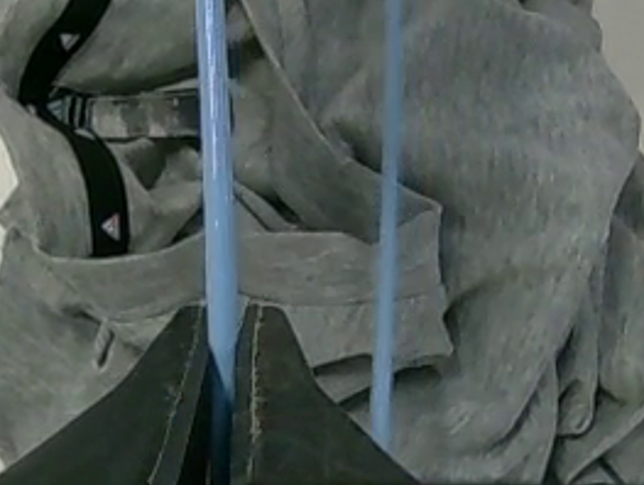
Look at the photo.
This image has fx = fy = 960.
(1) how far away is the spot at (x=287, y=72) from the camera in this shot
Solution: 29.5cm.
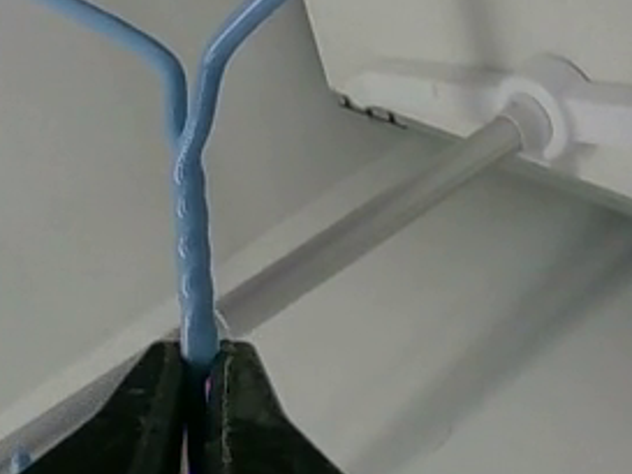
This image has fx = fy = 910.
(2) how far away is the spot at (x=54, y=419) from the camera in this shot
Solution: 39.7cm.
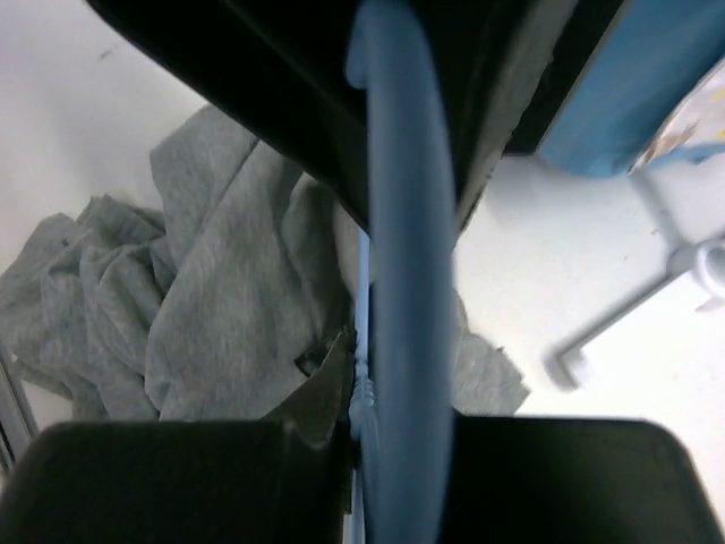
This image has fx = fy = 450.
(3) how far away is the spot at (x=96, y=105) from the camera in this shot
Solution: 30.7cm.
